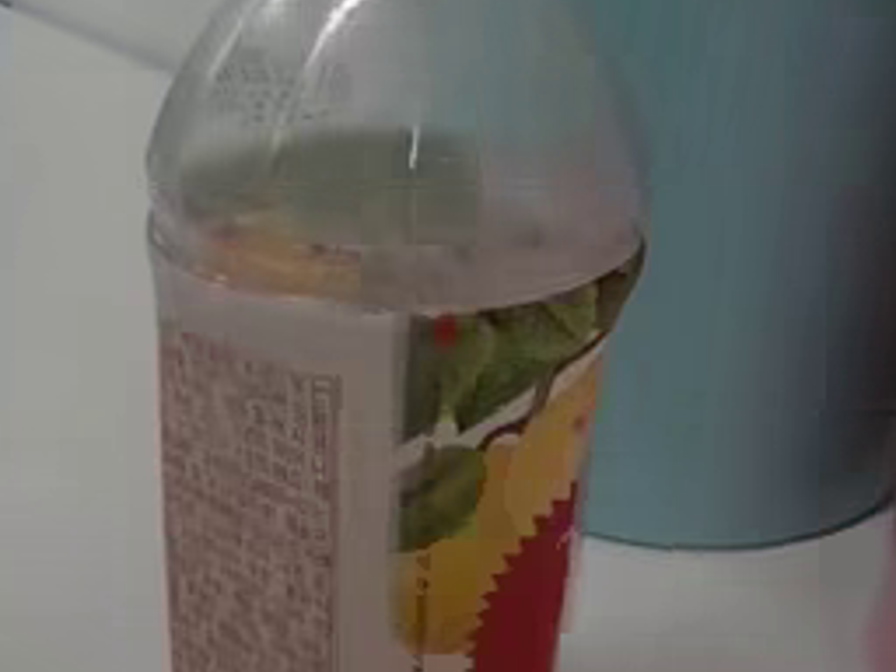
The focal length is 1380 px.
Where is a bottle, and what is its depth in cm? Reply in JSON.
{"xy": [393, 236], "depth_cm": 16.0}
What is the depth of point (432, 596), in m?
0.185
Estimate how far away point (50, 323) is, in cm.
47.5
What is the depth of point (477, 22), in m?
0.159
